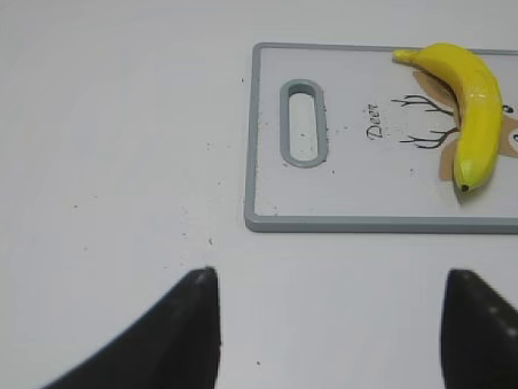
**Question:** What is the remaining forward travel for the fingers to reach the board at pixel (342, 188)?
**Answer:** About 0.309 m, forward only.

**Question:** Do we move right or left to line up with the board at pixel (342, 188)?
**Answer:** Pretty sure it's right.

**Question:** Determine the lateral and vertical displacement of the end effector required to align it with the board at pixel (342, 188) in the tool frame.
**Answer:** You'd move 0.013 m to the right and 0.103 m down.

